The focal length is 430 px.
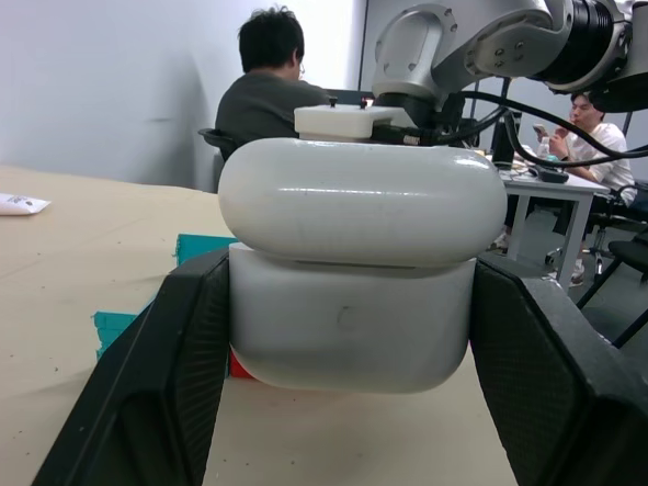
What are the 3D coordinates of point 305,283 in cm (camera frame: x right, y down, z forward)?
(-0.4, 0.8, 8.2)

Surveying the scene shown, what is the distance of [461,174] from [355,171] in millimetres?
19

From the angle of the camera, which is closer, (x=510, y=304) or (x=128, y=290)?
(x=510, y=304)

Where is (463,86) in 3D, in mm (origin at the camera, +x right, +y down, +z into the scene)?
(100, -113, 307)

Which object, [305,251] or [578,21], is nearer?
[305,251]

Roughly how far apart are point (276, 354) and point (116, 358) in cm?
3.1

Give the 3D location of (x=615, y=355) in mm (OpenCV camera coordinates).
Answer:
(43, 17, 63)

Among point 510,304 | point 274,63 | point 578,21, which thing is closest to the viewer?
point 510,304

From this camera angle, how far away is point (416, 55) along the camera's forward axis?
0.293 meters

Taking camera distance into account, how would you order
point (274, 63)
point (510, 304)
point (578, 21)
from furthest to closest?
point (274, 63)
point (578, 21)
point (510, 304)

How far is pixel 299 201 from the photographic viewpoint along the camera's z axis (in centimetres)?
7.6

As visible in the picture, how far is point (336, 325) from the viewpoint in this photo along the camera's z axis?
0.083 m

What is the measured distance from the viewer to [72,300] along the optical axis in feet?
0.988

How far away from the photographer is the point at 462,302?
0.086 m

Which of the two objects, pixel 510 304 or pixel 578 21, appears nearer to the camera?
pixel 510 304

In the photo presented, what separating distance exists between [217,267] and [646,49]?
34.5 centimetres

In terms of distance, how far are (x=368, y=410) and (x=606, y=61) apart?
29.2 cm

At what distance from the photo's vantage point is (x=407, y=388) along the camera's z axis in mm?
87

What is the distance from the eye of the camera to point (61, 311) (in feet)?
0.933

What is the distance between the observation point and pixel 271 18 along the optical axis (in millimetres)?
1047

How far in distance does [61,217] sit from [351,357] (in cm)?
50.3

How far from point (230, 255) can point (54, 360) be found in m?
0.203

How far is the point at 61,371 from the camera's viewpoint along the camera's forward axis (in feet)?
0.733
